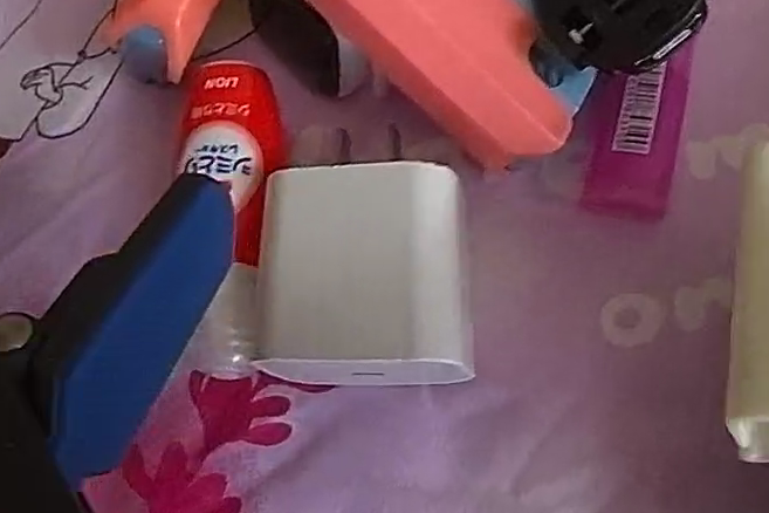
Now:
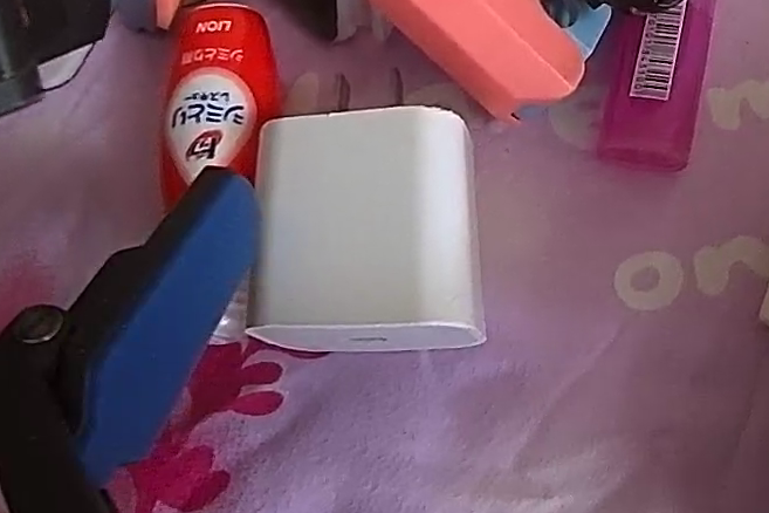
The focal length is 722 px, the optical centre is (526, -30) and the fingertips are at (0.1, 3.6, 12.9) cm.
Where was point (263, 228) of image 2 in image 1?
[270, 270]
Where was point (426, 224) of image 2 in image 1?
[421, 268]
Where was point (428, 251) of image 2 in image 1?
[423, 293]
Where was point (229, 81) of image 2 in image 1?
[238, 134]
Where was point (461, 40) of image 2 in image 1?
[457, 99]
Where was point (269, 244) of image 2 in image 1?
[275, 284]
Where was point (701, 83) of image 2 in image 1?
[679, 137]
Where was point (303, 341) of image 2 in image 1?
[307, 375]
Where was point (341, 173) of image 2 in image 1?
[341, 220]
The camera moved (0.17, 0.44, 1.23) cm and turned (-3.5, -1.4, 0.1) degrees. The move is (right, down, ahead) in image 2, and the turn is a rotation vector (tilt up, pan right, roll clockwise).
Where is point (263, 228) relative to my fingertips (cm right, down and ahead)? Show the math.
Match in image 1: (270, 270)
Lens distortion: too large to triangulate
Depth by eye: about 11.7 cm
Right of the camera: about -4.7 cm
Down from the camera: about 4.6 cm
From the fingertips = (right, down, depth) - fingertips = (-4.7, 4.6, 11.7) - (0.1, 3.6, 12.9) = (-4.8, 1.0, -1.2) cm
Between the fingers? maybe
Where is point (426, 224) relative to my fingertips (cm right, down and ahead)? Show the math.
Match in image 1: (421, 268)
Lens distortion: too large to triangulate
Depth by eye: about 11.7 cm
Right of the camera: about -1.7 cm
Down from the camera: about 4.3 cm
From the fingertips = (right, down, depth) - fingertips = (-1.7, 4.3, 11.7) - (0.1, 3.6, 12.9) = (-1.8, 0.7, -1.2) cm
Between the fingers? yes
